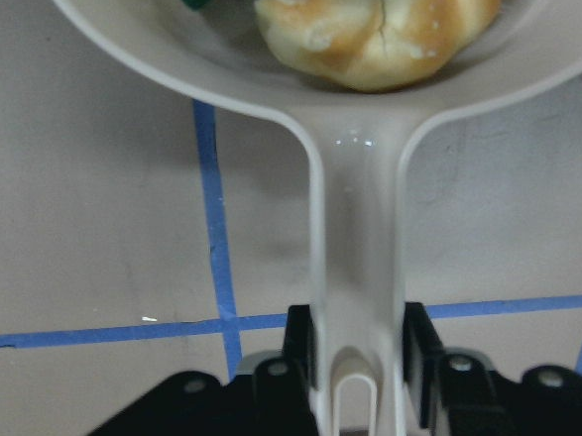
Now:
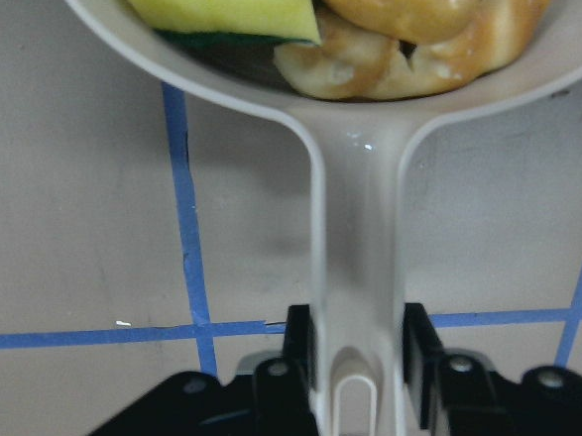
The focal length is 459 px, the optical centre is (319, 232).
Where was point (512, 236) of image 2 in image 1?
[541, 222]
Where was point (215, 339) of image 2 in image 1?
[241, 333]
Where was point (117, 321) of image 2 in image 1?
[143, 317]
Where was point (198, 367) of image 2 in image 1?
[223, 361]
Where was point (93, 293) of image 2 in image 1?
[119, 289]
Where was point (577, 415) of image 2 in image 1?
on the gripper
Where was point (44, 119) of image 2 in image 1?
[66, 112]
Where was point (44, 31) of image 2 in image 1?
[64, 20]
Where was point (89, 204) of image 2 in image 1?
[114, 199]
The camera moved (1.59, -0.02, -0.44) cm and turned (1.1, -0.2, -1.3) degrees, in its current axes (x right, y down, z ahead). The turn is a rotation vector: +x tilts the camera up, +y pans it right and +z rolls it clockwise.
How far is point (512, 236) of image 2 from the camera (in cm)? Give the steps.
Match in image 1: (541, 222)
Lens distortion: small
With the camera's turn undone = (541, 222) rotated by (-1.1, 0.2, 1.3) degrees = (543, 236)
Disparity in x = 543 - 512 = 31 px
Pixels from centre = 543 - 319 = 224 px
Depth = (focal length × move right - pixels from centre × move ahead) / disparity = (459 × 1.59 - 224 × (-0.44)) / 31 = (729.81 - (-98.56)) / 31 = 828.37 / 31 = 26.7 cm
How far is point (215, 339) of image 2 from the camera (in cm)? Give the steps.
Match in image 1: (241, 333)
Lens distortion: small
With the camera's turn undone = (241, 333) rotated by (-1.1, 0.2, 1.3) degrees = (240, 340)
Disparity in x = 240 - 215 = 25 px
Pixels from centre = 240 - 319 = -79 px
Depth = (focal length × move right - pixels from centre × move ahead) / disparity = (459 × 1.59 - (-79) × (-0.44)) / 25 = (729.81 - 34.76) / 25 = 695.05 / 25 = 27.8 cm
